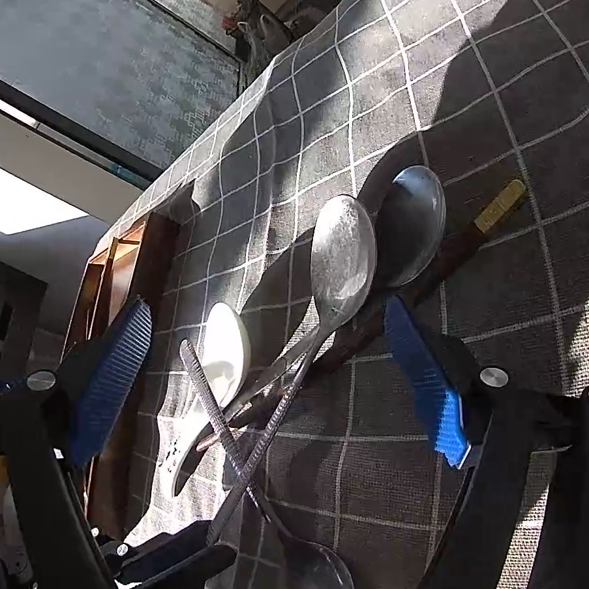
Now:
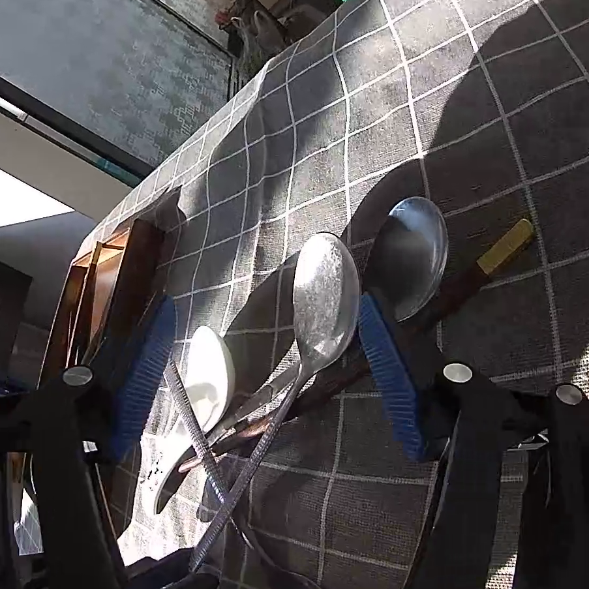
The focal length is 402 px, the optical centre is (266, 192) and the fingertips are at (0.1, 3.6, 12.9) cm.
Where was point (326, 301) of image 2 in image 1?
[343, 262]
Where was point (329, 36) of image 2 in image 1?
[331, 30]
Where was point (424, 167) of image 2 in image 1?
[423, 139]
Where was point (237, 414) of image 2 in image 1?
[253, 388]
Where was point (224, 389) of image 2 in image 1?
[240, 365]
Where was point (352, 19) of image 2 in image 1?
[352, 12]
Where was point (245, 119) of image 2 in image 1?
[254, 112]
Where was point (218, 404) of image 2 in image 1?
[234, 380]
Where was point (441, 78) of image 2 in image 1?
[436, 61]
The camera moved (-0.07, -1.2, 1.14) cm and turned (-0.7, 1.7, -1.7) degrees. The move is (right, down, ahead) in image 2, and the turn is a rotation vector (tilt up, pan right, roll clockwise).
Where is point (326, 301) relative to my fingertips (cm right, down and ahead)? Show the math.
In image 1: (343, 262)
Lens distortion: small
Without the rotation = (343, 262) rotated by (0.7, -1.7, 1.7) degrees = (329, 259)
Shift in y = 259 - 301 = -42 px
Pixels from centre = 259 - 192 = 67 px
Depth = (focal length × move down - pixels from centre × move ahead) / shift = (402 × (-1.2) - 67 × 1.14) / (-42) = (-482.4 - 76.38) / (-42) = -558.78 / (-42) = 13.3 cm
Right of the camera ≈ 2.1 cm
Down from the camera ≈ 3.8 cm
From the fingertips = (right, down, depth) - fingertips = (2.1, 3.8, 13.3) - (0.1, 3.6, 12.9) = (2.0, 0.2, 0.4) cm
Between the fingers? yes
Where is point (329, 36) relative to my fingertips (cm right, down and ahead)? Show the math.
In image 1: (331, 30)
Lens distortion: too large to triangulate
Depth by eye ≈ 25.5 cm
Right of the camera ≈ 4.3 cm
Down from the camera ≈ -10.5 cm
From the fingertips = (right, down, depth) - fingertips = (4.3, -10.5, 25.5) - (0.1, 3.6, 12.9) = (4.2, -14.1, 12.6) cm
Between the fingers? no
